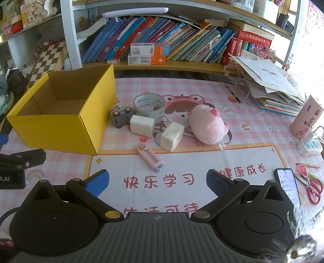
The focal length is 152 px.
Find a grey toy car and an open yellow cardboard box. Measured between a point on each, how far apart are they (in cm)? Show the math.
Grey toy car: at (121, 117), depth: about 35.5 cm
Open yellow cardboard box: at (89, 113), depth: about 26.4 cm
Difference across the image: about 4.3 cm
Depth difference = 35.5 - 26.4 = 9.1 cm
Total distance = sqrt(difference across the image^2 + depth difference^2) = sqrt(4.3^2 + 9.1^2) = 10.1 cm
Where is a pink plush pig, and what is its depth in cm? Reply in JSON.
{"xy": [208, 125], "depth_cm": 29.6}
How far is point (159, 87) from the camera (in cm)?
50.6
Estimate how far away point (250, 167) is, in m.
0.30
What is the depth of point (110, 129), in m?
0.37
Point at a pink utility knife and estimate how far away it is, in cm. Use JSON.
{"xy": [150, 157], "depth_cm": 30.3}
